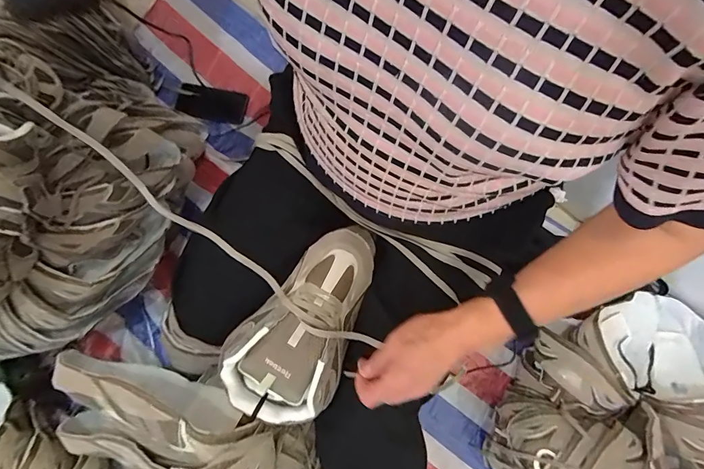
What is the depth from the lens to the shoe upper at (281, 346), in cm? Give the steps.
Edge pixels: (339, 229), (275, 424)
True span parallel to the image plane ≈ 25.1 cm
Apparent span = √((339 − 275)² + (424 − 229)²) = 205 px
Focal length ≈ 390 px
Depth = focal length × true span ÷ apparent span = 390 × 25.1 ÷ 205 = 47.8 cm
